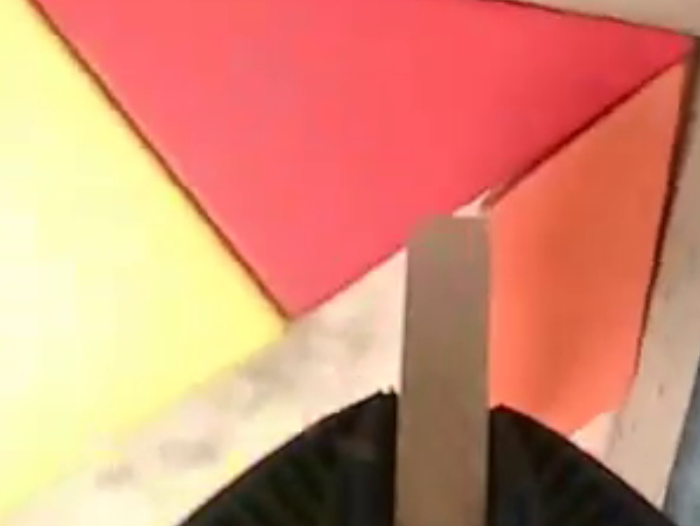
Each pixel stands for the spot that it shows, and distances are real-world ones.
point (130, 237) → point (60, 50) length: 0.03 m
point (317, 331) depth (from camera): 0.16 m
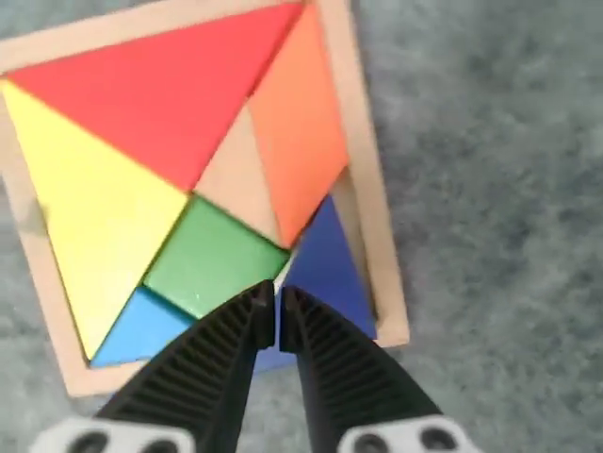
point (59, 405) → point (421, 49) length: 0.18 m
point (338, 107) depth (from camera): 0.13 m
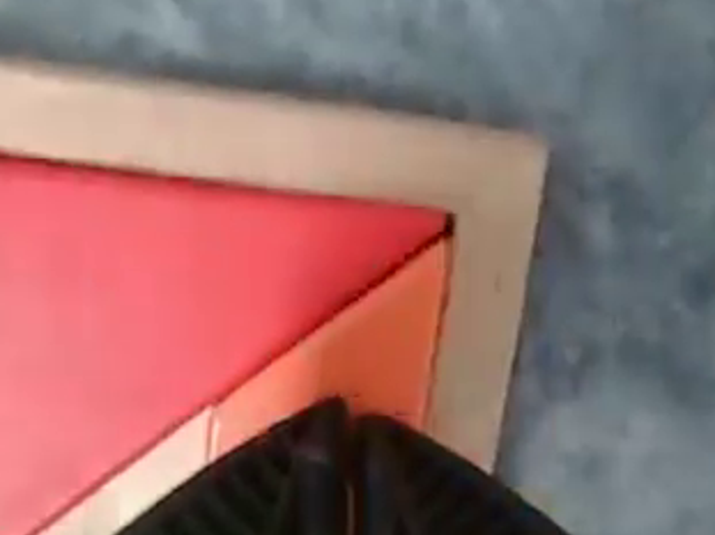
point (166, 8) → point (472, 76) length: 0.03 m
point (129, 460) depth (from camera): 0.12 m
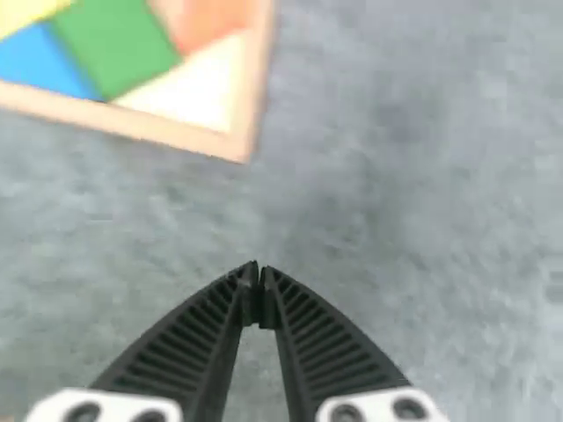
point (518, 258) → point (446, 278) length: 0.05 m
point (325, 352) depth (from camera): 0.09 m
